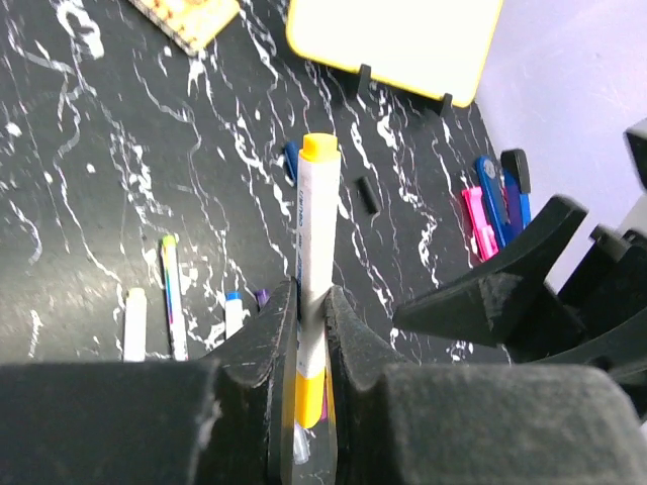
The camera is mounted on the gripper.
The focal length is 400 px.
the white marker near (319,159) width, estimated - 1.1 cm.
the white marker near (319,159) z-depth - 11.6 cm.
